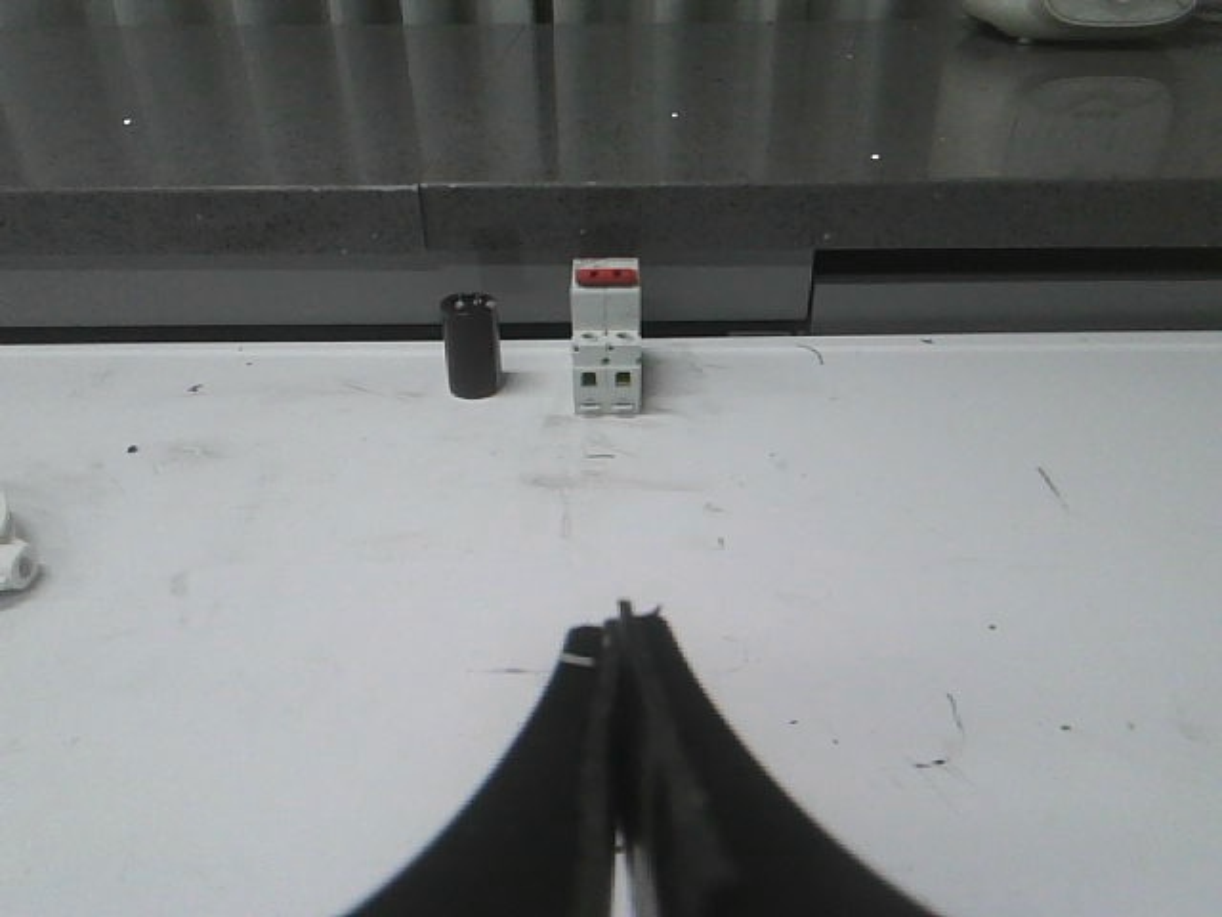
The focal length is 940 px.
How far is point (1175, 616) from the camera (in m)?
0.360
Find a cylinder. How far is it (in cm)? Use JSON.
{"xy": [468, 314], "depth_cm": 49.0}
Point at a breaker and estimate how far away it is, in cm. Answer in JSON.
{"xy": [604, 287], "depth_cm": 47.4}
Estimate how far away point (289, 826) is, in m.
0.287
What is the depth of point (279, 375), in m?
0.541
